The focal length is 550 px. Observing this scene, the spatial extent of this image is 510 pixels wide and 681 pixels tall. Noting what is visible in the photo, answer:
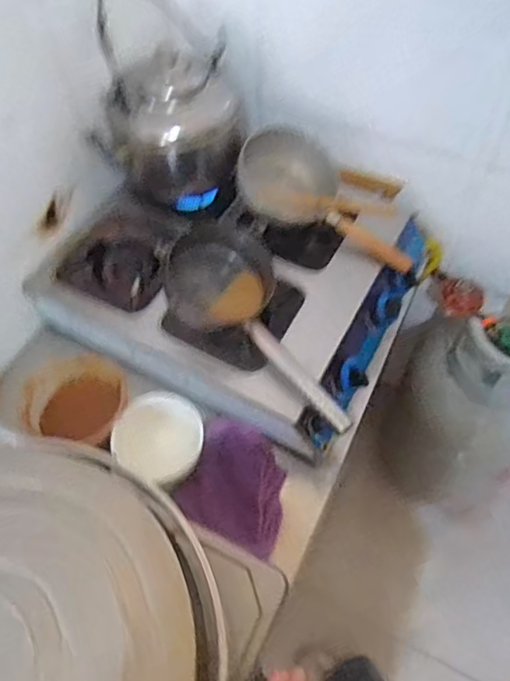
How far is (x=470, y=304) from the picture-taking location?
1060 mm

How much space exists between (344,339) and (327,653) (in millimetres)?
755

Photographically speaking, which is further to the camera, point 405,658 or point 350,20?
point 405,658

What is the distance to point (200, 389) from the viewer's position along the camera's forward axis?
2.825ft

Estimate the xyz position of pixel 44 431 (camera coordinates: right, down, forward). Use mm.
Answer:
(-328, 141, 861)

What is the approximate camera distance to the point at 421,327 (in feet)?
4.243

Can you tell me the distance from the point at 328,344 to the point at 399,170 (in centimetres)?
40.7

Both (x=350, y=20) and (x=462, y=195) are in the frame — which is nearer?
(x=350, y=20)

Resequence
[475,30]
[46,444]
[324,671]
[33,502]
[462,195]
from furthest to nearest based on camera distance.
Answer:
1. [324,671]
2. [462,195]
3. [475,30]
4. [46,444]
5. [33,502]

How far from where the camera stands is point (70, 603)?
20.46 inches

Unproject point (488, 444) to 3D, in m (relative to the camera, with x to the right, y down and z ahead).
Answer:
(0.483, 0.214, 1.137)

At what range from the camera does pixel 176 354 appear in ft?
2.838

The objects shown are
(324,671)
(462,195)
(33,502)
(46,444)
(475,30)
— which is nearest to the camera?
(33,502)

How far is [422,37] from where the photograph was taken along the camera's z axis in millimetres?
850

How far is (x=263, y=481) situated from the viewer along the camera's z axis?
836mm

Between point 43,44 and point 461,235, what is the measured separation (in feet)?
2.581

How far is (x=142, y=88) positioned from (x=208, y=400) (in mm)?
496

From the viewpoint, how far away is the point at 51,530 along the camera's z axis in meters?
0.551

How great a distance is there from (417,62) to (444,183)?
0.723ft

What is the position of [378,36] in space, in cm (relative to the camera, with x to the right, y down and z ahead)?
(20.1, -49.6, 87.9)

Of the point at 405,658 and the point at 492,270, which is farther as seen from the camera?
the point at 405,658

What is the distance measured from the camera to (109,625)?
0.510 m

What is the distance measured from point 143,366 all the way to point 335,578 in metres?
0.780
